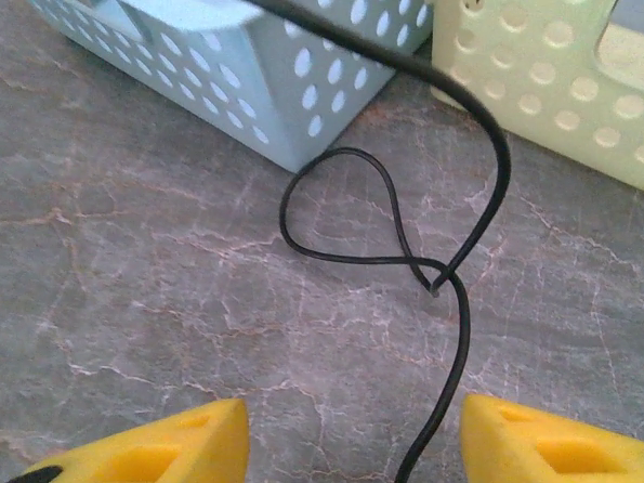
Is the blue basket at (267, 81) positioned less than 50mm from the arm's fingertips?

No.

